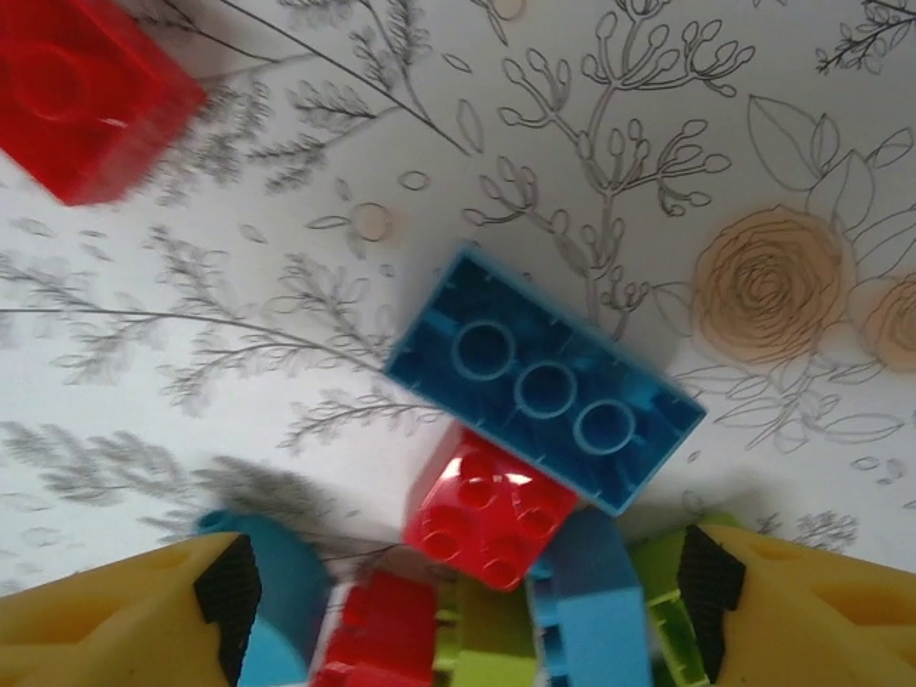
Input: Does the width of the small red brick at x=487, y=523 exceed 6.4 centimetres? Yes or no?
Output: No
Input: What's the camera's distance to the blue brick at x=544, y=394? Measure in centimetres. Don't use digits.
Output: Twelve centimetres
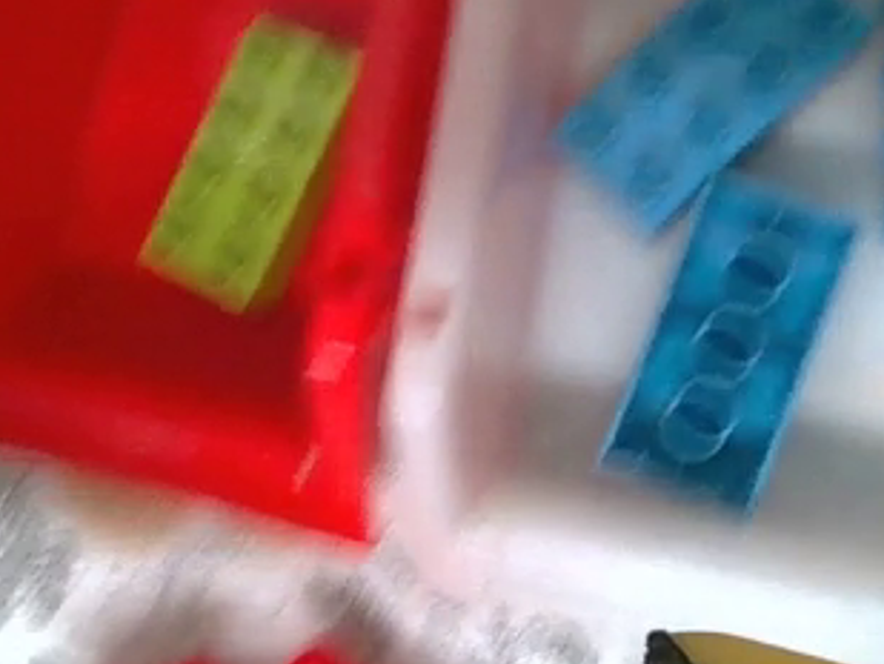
Input: What's the camera's distance to the red bin? Measure in centimetres. Don't use digits.
Output: Twenty-nine centimetres
